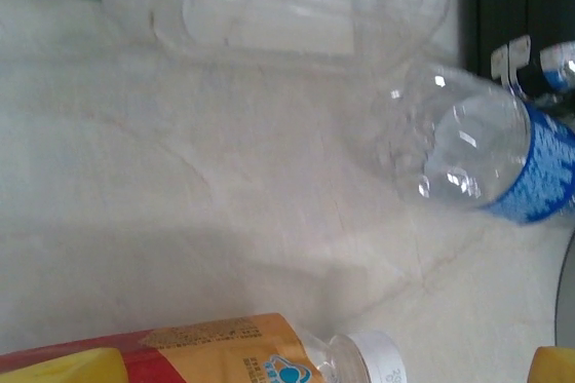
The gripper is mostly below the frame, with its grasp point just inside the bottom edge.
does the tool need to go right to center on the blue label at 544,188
Yes
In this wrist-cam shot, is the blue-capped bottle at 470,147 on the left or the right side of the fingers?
Right.
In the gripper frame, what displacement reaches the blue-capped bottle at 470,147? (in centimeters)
Go 5.8cm to the right, 2.8cm up and 8.7cm forward.
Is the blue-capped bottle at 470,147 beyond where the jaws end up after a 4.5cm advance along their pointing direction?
Yes
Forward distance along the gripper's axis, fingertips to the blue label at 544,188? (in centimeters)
Something like 9.4cm.
